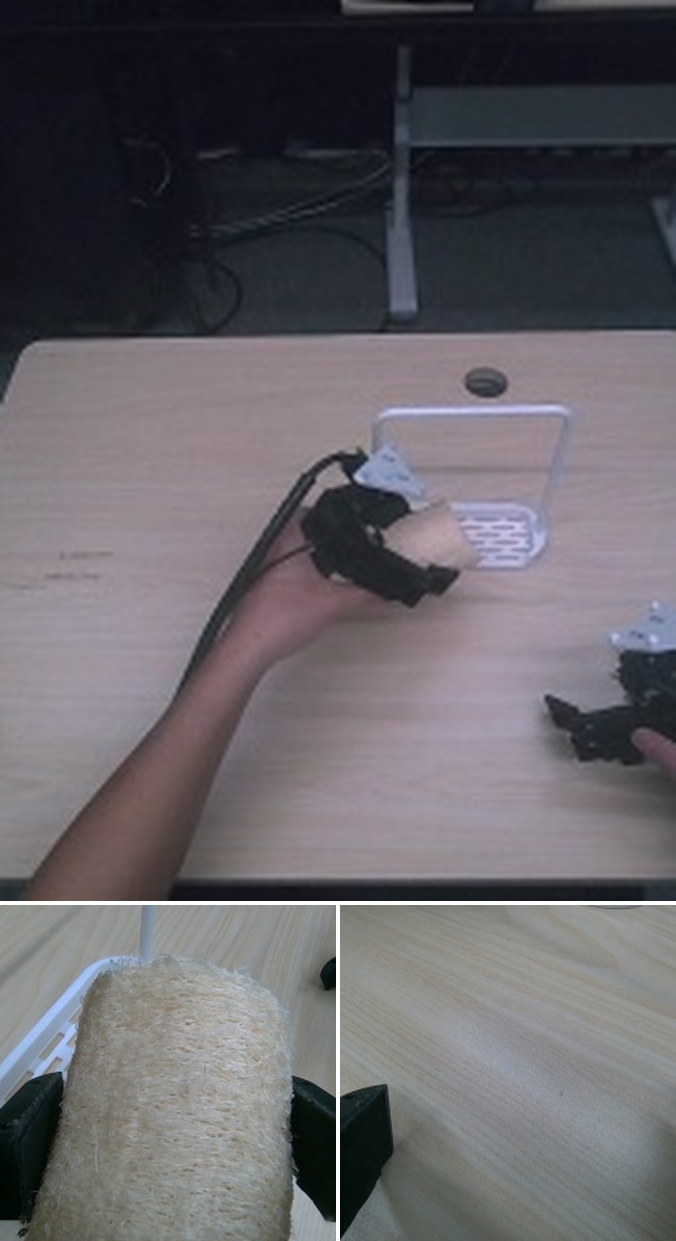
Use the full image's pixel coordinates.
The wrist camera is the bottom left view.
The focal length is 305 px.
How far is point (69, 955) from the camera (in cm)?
23.3
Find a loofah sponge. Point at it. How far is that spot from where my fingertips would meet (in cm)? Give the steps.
Where the fingertips would meet: at (164, 1093), depth ≈ 11.4 cm
Loofah sponge: at (178, 1115), depth ≈ 6.2 cm
Ahead = object depth − fingertip depth = 6.2 − 11.4 = -5.2 cm
Right of the fingertips ≈ -0.1 cm
Down from the fingertips ≈ 0.1 cm
Distance = √(ahead² + right² + down²) = √((-5.2)² + (-0.1)² + 0.1²) = 5.2 cm
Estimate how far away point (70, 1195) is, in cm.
6.1
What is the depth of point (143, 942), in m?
0.243
